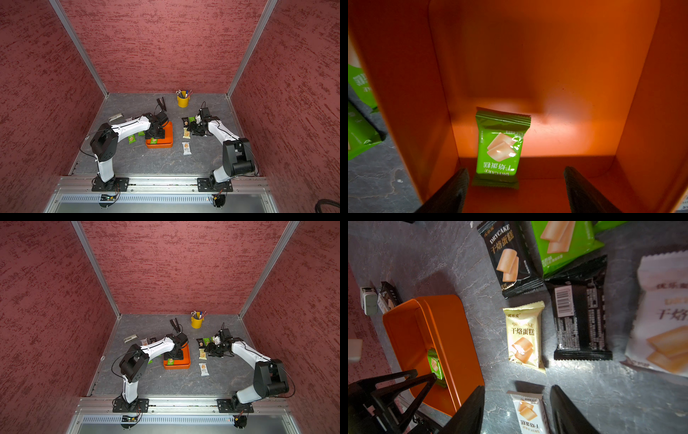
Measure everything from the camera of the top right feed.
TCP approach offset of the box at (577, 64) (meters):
0.05
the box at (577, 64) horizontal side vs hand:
right
